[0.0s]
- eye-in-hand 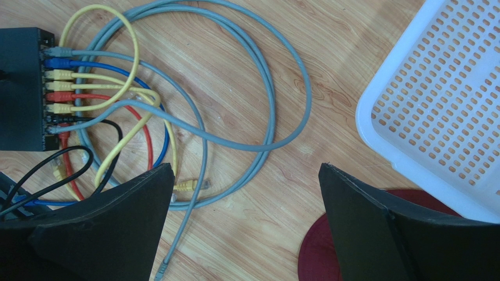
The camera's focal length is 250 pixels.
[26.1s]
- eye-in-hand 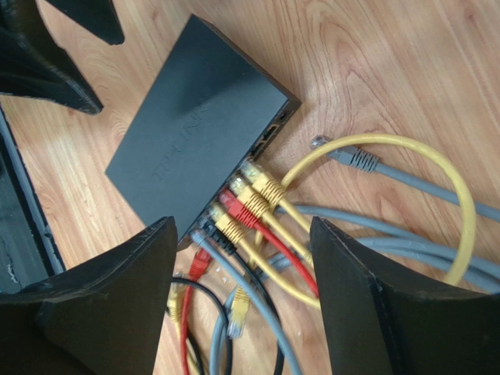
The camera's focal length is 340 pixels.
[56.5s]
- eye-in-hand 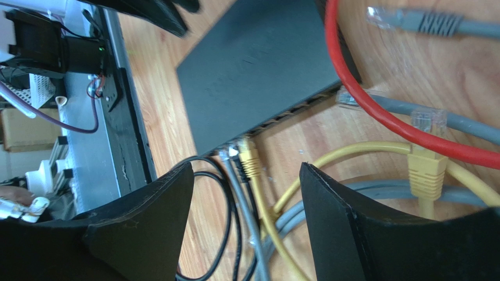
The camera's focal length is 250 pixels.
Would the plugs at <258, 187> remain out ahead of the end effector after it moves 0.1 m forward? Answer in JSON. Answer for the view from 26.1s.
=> {"value": false}
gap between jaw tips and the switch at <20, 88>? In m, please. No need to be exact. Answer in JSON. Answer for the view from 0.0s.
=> {"value_m": 0.35}
